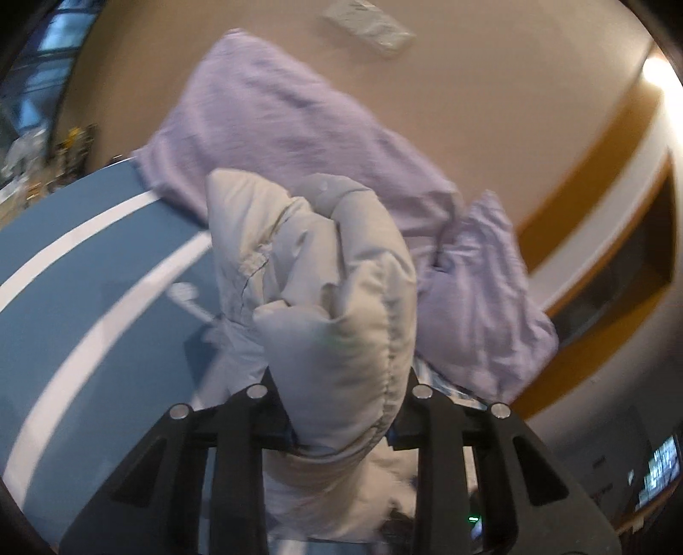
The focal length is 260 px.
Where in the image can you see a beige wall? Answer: (491, 86)
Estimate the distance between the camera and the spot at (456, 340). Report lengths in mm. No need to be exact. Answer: 551 mm.
